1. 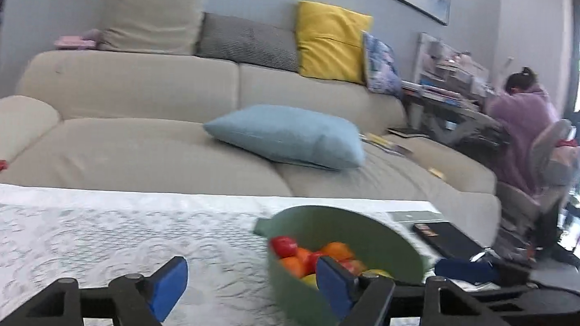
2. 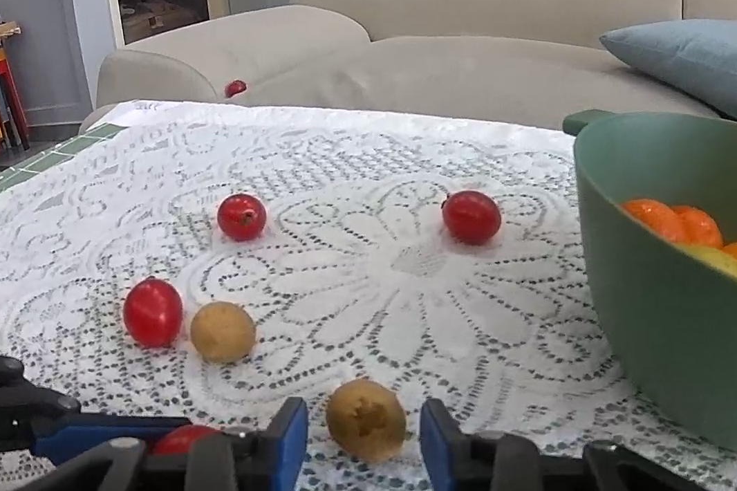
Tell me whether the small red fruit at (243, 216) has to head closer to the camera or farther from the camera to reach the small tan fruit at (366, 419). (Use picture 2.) closer
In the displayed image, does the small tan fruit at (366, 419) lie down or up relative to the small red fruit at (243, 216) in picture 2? down
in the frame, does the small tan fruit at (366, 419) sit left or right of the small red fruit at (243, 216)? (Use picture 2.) right
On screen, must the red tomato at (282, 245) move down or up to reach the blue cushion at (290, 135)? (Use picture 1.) up
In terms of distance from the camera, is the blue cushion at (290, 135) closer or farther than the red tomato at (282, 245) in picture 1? farther
